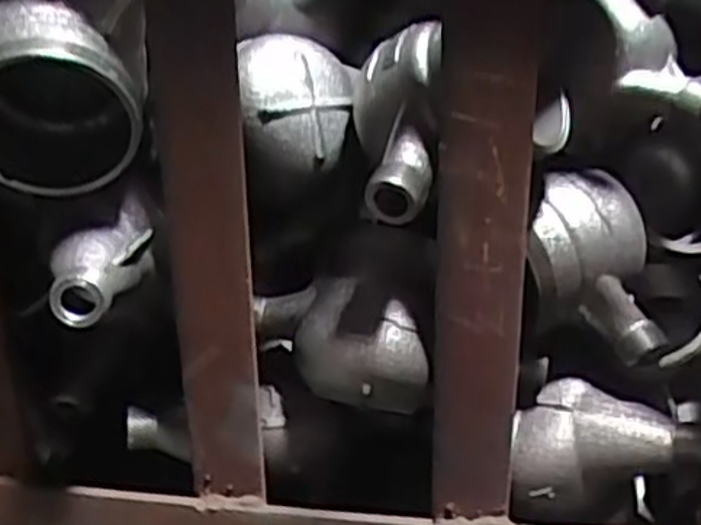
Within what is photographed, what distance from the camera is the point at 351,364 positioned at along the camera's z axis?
0.441 m

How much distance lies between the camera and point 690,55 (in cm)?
51.4

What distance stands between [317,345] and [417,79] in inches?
5.41

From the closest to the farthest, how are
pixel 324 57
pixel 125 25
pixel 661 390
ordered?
pixel 125 25, pixel 324 57, pixel 661 390

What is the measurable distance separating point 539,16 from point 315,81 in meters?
0.121

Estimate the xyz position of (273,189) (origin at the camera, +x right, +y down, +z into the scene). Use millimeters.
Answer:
(-38, -36, 453)

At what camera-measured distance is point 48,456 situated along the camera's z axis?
1.745ft

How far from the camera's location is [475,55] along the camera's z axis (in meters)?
0.542

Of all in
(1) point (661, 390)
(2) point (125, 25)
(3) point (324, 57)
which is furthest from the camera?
(1) point (661, 390)

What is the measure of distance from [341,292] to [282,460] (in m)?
0.110

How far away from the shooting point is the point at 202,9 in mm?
388

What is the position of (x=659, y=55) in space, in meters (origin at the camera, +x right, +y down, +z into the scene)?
(0.160, -0.107, 0.477)

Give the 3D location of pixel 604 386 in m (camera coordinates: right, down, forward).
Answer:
(0.134, 0.066, 0.487)

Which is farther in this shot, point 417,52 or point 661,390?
point 661,390

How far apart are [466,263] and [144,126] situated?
159mm

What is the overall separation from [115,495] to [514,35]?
33.6 centimetres

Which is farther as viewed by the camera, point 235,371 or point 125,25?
point 235,371

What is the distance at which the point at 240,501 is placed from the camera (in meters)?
0.502

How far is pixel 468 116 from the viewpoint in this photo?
1.276 feet

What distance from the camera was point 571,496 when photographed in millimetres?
481

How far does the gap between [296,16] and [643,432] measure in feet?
0.904

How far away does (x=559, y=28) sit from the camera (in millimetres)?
474
